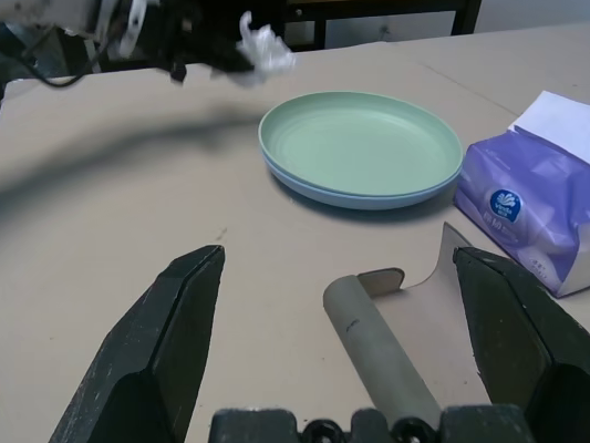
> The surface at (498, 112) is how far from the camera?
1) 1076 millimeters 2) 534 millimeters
2
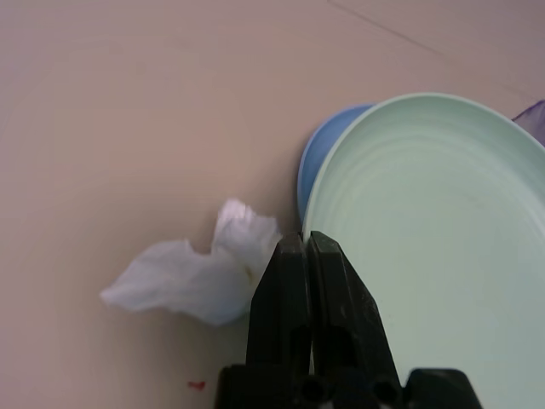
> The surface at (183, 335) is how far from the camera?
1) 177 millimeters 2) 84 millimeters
1
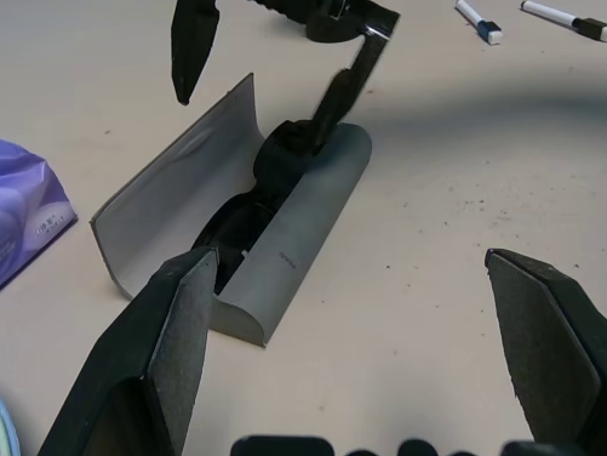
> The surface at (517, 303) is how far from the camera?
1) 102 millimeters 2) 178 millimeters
1
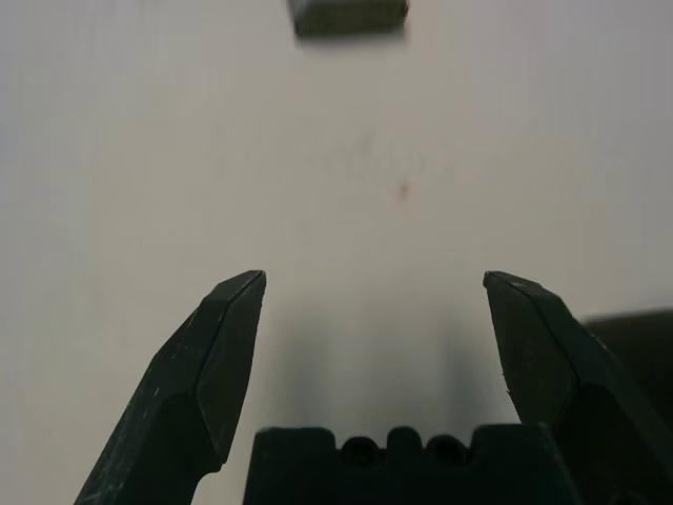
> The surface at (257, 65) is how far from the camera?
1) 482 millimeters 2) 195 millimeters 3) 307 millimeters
2
